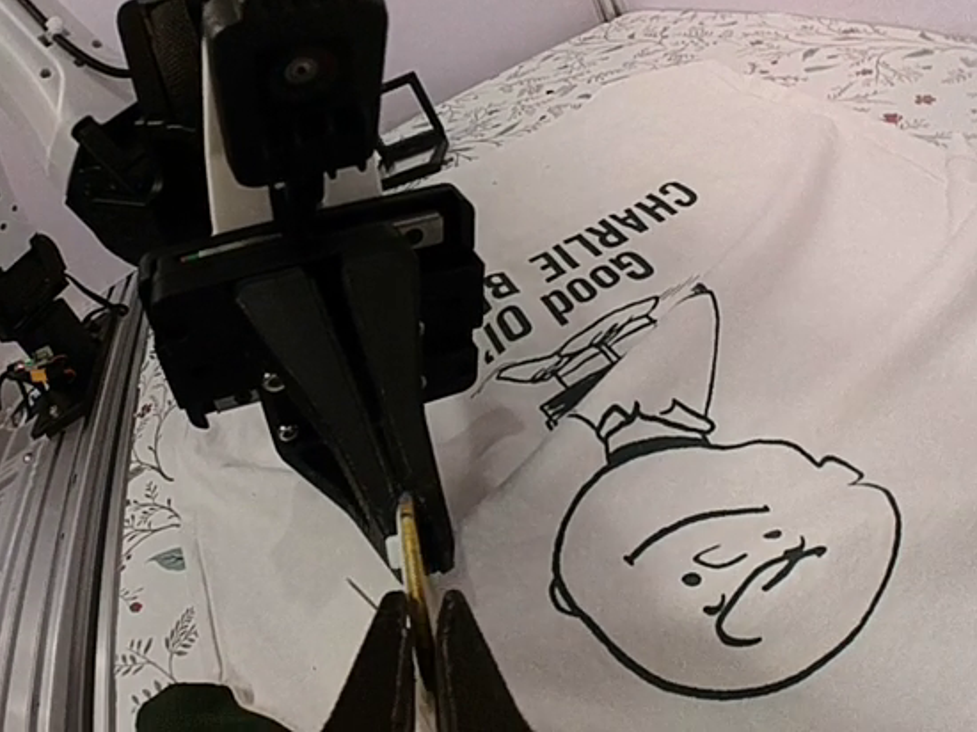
[INFO] fingertip distance (the T-shirt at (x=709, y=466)): 14 cm
